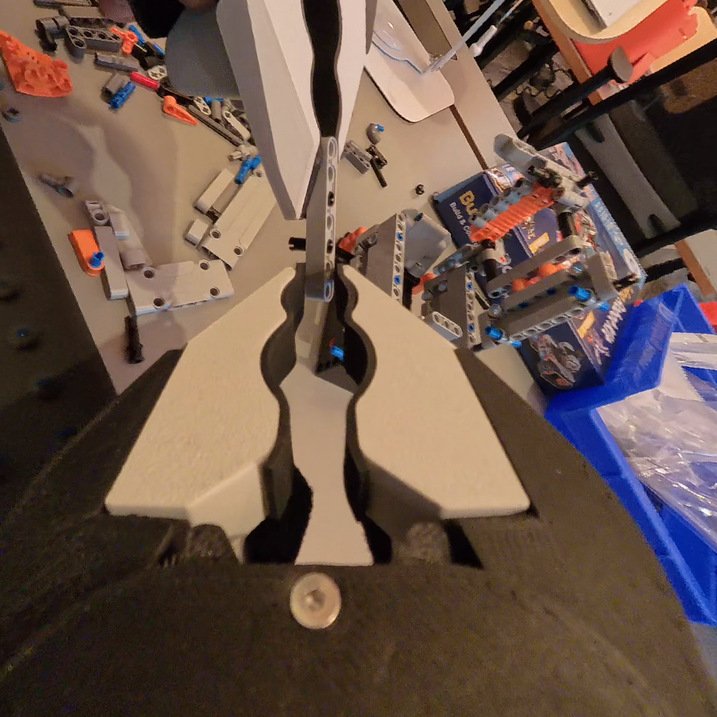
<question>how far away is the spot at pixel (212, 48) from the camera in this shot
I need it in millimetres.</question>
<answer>122 millimetres</answer>
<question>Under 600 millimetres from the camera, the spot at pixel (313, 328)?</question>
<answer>yep</answer>
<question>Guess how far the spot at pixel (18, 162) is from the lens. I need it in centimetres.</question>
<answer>18.3 centimetres</answer>
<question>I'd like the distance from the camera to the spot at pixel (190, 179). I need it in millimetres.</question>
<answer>245 millimetres</answer>
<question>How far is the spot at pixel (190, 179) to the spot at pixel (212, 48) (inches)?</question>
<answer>5.4 inches</answer>
